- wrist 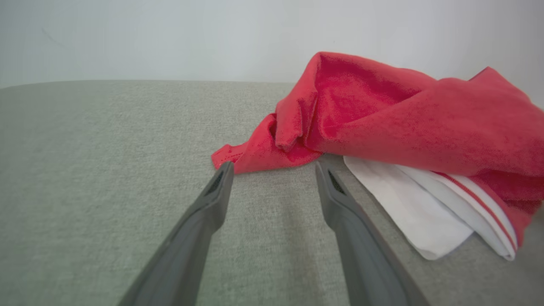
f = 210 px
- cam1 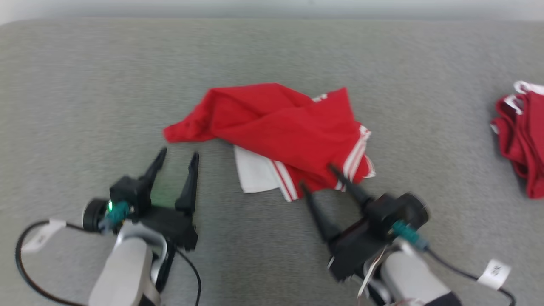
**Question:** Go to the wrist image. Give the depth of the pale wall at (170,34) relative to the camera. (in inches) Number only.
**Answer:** 14.4

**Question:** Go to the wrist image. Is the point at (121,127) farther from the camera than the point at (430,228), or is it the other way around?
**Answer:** point at (121,127)

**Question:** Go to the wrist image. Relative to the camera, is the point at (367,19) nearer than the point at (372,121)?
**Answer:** Nope

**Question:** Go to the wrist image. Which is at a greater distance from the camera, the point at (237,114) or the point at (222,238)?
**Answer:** point at (237,114)

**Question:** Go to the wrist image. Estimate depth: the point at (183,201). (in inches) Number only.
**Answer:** 5.1

